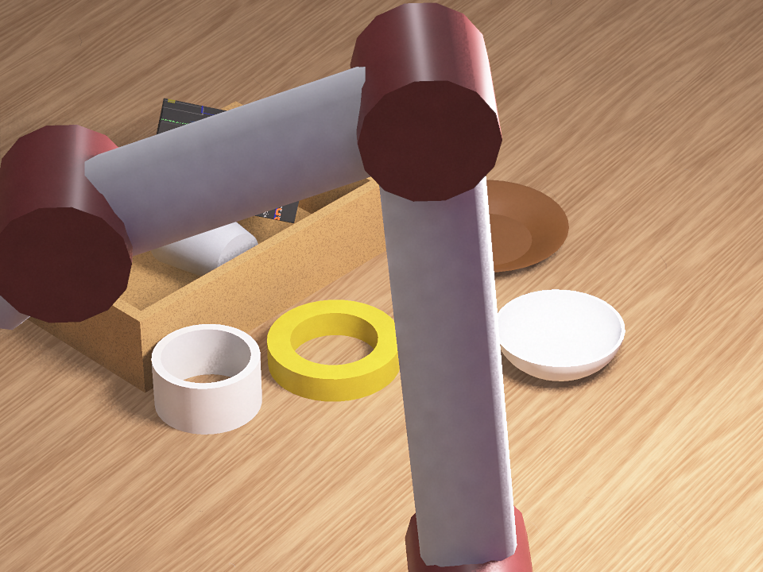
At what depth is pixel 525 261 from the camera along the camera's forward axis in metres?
2.46

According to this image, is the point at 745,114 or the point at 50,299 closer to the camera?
the point at 50,299

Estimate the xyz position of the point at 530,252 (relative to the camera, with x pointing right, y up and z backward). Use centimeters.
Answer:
(13.6, 3.1, -248.2)

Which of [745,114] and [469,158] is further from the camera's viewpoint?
[745,114]

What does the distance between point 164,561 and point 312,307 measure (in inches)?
12.93

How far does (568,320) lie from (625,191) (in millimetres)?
237

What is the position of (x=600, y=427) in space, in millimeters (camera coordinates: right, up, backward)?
(184, -118, -2281)

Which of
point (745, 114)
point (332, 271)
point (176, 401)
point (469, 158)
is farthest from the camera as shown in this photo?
point (745, 114)

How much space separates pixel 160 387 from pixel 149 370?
0.153 feet

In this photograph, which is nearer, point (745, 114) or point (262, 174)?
point (262, 174)

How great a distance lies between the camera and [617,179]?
2.59 meters

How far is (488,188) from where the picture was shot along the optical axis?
2.55 m

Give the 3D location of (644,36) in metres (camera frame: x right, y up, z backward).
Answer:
(0.272, 0.258, -2.813)

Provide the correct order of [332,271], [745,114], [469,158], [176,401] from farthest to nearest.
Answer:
1. [745,114]
2. [332,271]
3. [176,401]
4. [469,158]

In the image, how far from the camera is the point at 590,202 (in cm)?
256.1

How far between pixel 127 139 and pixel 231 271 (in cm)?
36.0

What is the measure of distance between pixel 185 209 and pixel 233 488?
62.6 centimetres

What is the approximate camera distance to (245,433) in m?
2.28

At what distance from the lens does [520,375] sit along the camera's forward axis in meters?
2.34

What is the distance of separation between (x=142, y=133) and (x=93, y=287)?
41.02 inches

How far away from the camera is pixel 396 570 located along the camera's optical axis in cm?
213.4

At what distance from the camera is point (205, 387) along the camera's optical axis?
225.1 cm

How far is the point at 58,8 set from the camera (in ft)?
9.42
